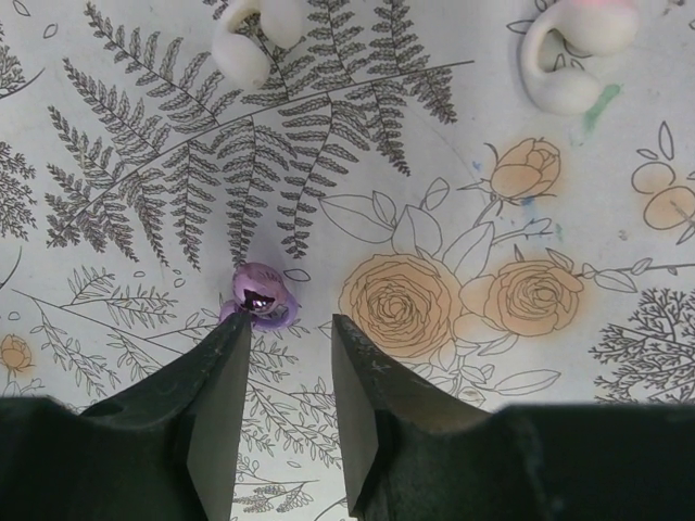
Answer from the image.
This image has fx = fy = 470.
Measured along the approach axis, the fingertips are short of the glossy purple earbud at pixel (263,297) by 0.7 centimeters.
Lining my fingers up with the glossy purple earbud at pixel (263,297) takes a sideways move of 0.8 centimeters to the left.
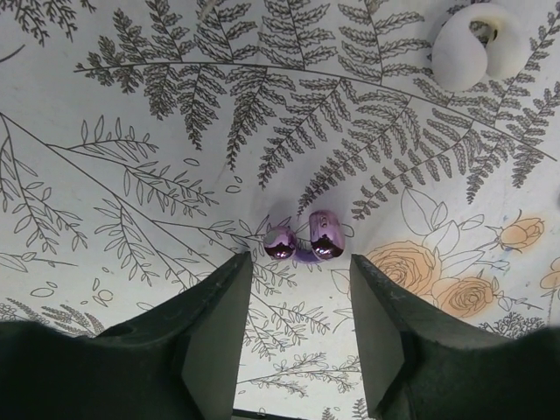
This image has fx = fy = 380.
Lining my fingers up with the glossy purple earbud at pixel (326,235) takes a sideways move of 1.0 centimeters to the right.
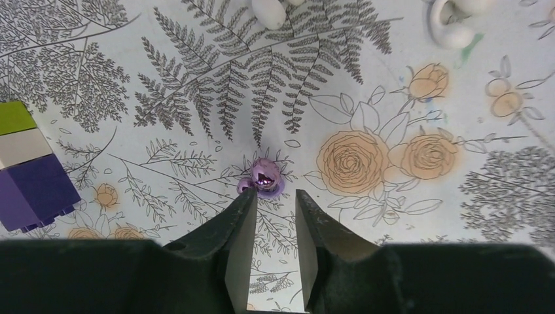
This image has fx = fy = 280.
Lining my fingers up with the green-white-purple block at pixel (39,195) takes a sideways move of 15.5 centimeters to the left.
